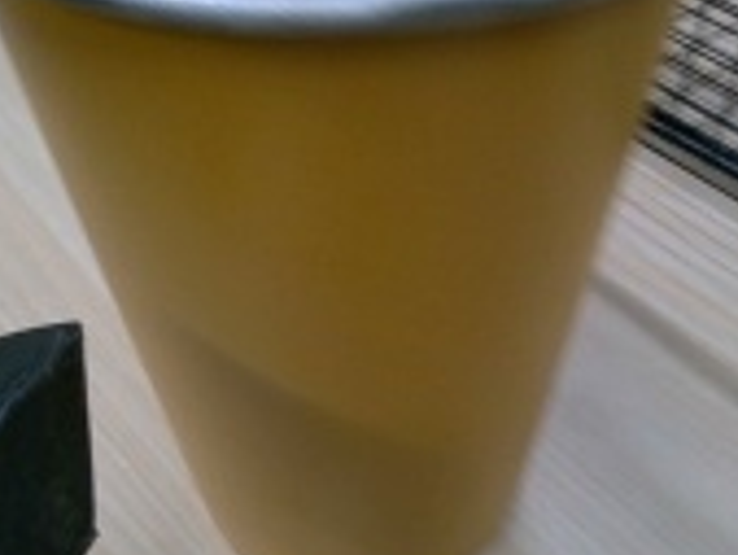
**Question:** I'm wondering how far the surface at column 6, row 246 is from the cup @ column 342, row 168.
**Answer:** 16.2 centimetres or so.

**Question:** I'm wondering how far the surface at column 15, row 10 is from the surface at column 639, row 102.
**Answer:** 6.0 centimetres or so.

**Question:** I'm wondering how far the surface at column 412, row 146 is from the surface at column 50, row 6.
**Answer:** 3.1 centimetres or so.

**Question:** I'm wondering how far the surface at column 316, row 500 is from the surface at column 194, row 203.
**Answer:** 5.7 centimetres or so.

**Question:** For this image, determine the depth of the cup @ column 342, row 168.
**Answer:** 8.3 centimetres.

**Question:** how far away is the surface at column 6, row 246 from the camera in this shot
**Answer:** Depth: 22.3 centimetres.

